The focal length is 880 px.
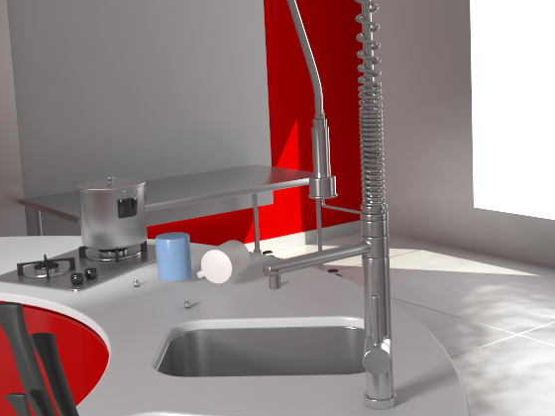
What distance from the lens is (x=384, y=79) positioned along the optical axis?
20.7 feet

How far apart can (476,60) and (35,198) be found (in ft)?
9.57

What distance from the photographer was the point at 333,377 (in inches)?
58.7

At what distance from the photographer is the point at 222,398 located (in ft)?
4.66

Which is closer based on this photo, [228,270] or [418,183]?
[228,270]

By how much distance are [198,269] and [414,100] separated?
163 inches

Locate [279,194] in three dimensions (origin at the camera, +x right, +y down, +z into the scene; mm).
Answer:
(15, -94, 6132)

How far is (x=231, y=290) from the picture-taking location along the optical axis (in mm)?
2029

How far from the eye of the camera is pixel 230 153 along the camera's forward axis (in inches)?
215

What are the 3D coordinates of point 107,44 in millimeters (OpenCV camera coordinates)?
(-959, -926, 4876)

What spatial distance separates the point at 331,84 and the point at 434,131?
815mm

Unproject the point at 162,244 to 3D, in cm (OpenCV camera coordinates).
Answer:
(-27, 8, 204)

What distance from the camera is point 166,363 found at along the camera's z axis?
1703 millimetres

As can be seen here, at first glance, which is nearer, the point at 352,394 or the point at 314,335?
the point at 352,394

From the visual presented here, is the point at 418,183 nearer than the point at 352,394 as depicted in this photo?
No

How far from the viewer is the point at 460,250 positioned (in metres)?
5.97

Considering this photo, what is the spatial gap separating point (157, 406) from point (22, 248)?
1303 millimetres

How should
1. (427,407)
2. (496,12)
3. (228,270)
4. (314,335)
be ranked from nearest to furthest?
(427,407)
(314,335)
(228,270)
(496,12)

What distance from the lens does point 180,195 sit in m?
4.52

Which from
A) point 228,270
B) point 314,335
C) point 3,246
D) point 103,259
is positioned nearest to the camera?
point 314,335

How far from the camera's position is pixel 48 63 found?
4.68m

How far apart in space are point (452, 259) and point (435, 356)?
13.9 ft

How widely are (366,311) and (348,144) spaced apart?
203 inches
